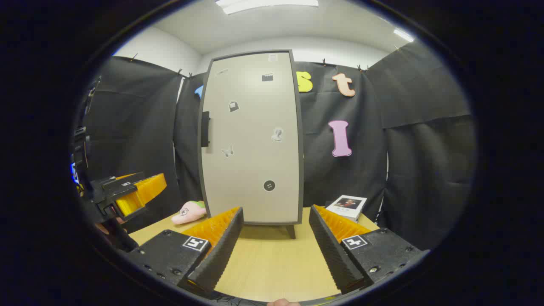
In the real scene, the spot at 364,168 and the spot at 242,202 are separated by 921 mm, point to point.
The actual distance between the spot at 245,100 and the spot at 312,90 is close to 798 mm.
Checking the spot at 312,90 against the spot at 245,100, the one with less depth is the spot at 245,100.
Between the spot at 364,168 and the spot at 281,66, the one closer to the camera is the spot at 281,66.
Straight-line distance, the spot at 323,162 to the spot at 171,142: 1351 mm.
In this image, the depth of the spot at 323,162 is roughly 1004 mm.
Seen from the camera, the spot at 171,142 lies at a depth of 986 mm.
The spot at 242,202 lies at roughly 454 mm from the camera.
